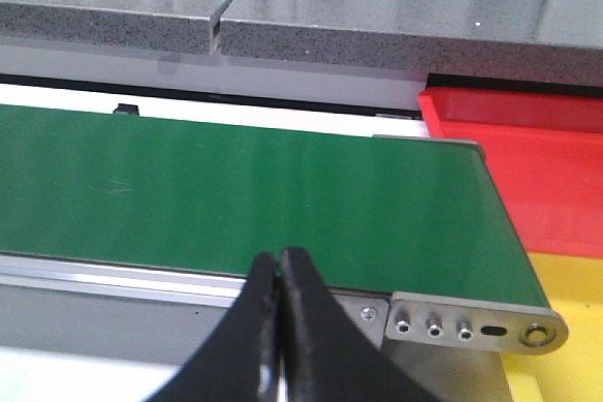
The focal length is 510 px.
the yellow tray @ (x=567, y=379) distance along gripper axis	12.3 centimetres
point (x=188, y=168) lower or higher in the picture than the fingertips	higher
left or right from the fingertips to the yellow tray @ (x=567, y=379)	right
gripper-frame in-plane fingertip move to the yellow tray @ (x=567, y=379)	right 15.6 centimetres, down 14.5 centimetres
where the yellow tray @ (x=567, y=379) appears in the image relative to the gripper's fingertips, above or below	below
